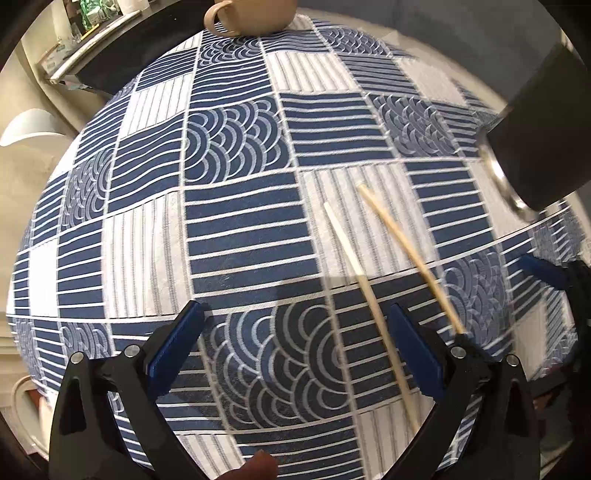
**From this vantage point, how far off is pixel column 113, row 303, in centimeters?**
Somewhere near 11.1 centimeters.

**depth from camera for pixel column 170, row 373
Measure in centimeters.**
The camera is 6.7 centimeters from pixel column 170, row 373.

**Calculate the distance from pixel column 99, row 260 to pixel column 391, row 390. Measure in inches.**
It comes to 8.3 inches.

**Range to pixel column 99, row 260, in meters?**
It's roughly 0.118 meters from the lens.

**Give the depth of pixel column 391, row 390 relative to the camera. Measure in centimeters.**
Pixel column 391, row 390 sits about 10.3 centimeters away.

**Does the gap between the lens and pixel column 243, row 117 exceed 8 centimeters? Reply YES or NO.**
YES

